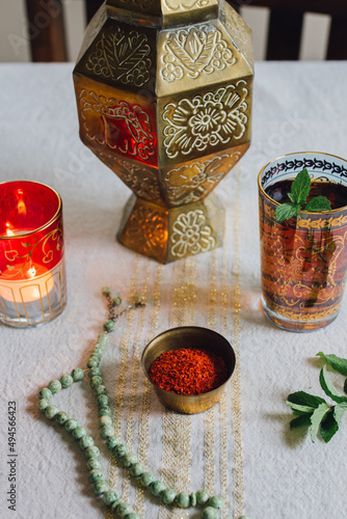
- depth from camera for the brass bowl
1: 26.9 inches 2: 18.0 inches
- 1
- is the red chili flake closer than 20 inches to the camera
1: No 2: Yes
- 1
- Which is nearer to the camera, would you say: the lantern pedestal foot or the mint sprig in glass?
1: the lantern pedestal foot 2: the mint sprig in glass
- 2
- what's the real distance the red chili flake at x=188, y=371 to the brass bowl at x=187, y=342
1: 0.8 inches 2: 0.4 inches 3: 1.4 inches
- 3
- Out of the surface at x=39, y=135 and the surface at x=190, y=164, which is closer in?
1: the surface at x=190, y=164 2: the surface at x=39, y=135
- 1
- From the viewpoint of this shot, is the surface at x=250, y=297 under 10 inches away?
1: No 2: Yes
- 1
